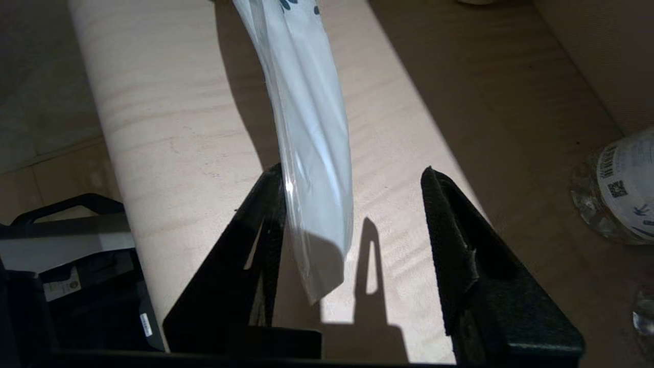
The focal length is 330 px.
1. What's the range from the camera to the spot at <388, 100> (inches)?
9.2 in
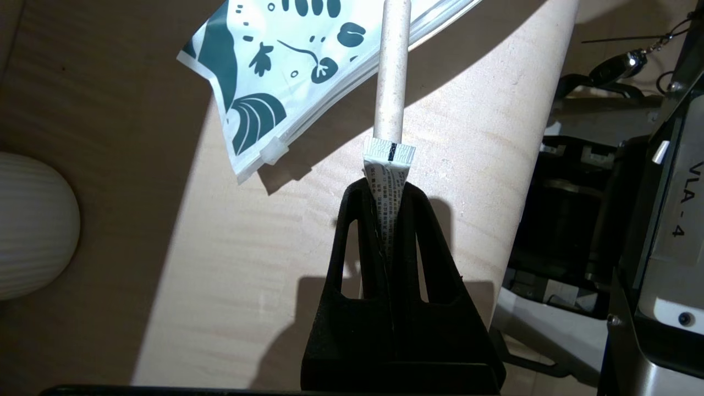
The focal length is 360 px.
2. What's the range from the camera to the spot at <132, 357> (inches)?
9.0 in
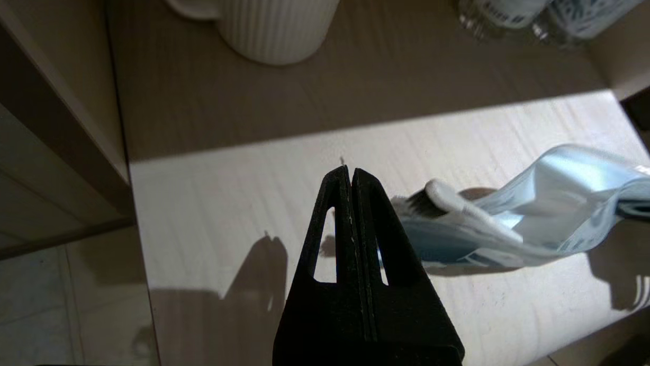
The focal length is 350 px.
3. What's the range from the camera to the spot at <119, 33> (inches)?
9.3 in
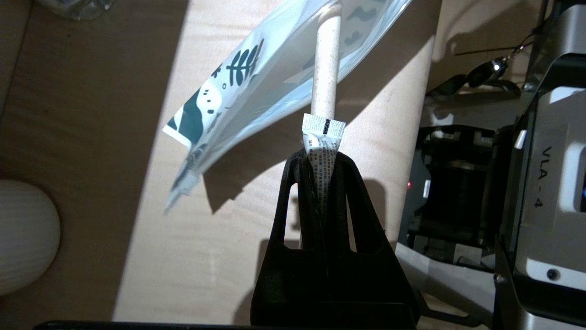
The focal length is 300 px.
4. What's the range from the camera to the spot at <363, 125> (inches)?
9.0 in
